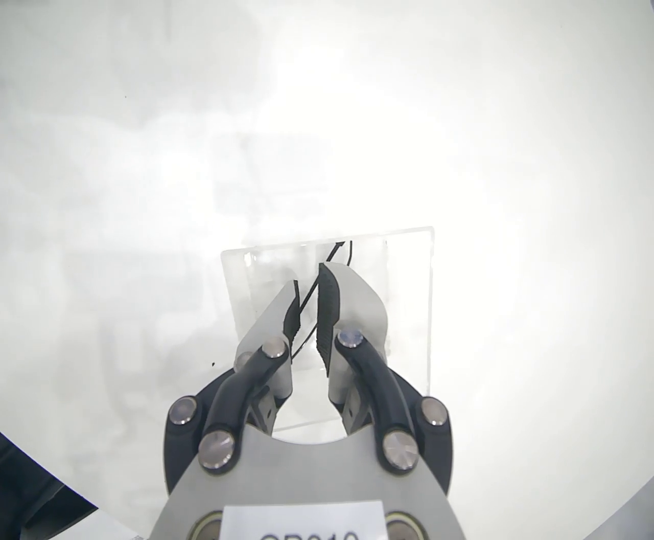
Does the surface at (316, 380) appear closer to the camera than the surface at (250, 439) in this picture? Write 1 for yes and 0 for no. 0
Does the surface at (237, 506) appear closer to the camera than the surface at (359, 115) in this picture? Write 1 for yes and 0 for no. 1
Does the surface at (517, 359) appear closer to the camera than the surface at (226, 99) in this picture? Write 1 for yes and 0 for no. 0
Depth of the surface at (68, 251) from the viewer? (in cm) 13.2
